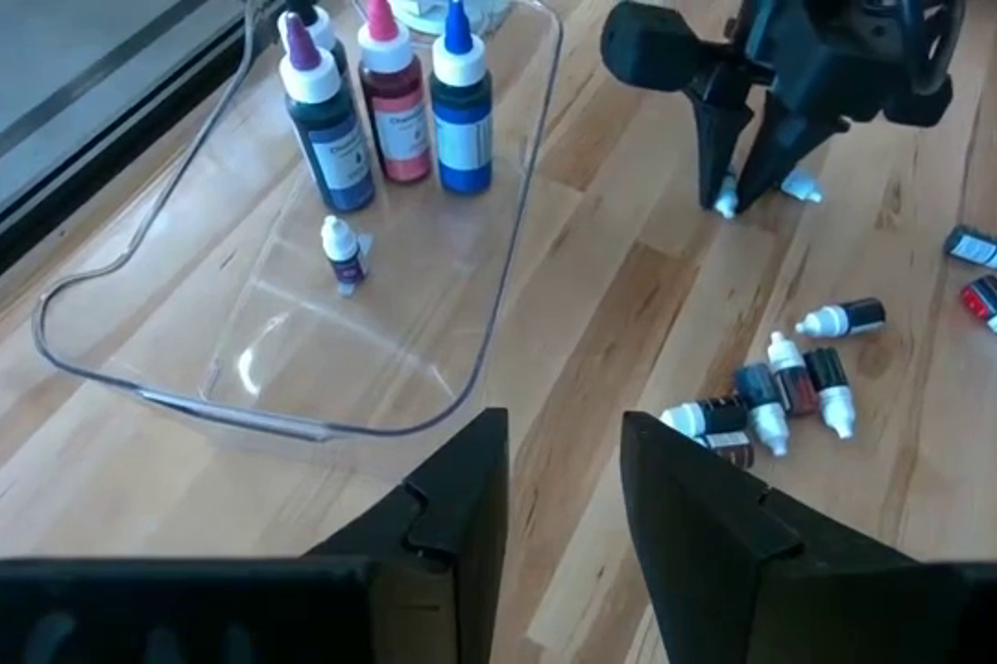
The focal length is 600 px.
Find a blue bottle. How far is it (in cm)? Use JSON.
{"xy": [460, 82], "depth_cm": 31.4}
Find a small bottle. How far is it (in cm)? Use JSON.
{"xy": [988, 301], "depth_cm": 34.8}
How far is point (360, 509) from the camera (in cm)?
29.7
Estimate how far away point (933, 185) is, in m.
0.409
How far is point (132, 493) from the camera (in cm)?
29.7
